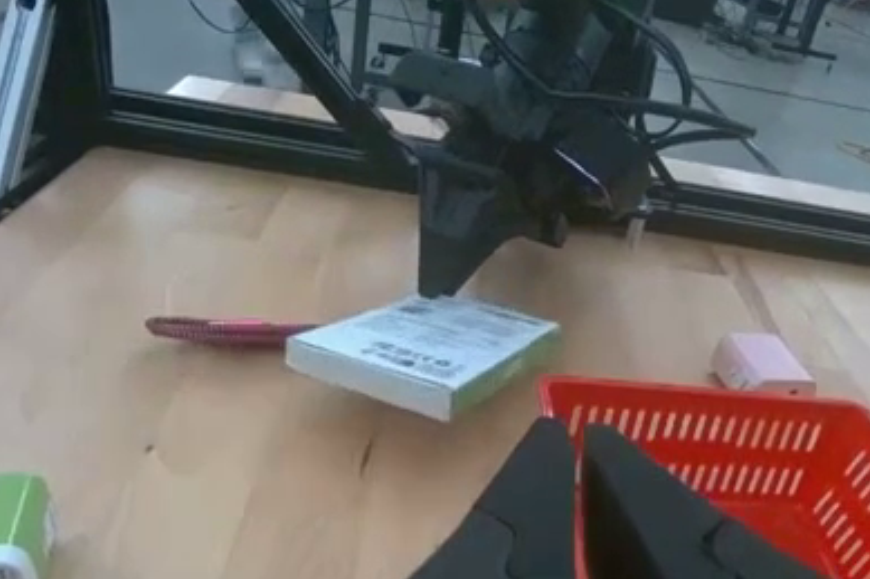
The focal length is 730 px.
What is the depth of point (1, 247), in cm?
39.5
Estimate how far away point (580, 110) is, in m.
0.389
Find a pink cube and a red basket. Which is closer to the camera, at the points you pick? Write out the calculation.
Pink cube: at (757, 365), depth ≈ 39.8 cm
Red basket: at (790, 459), depth ≈ 33.2 cm
Compare the depths: 33.2 < 39.8
Closer to the camera: red basket
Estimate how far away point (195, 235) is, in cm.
44.5
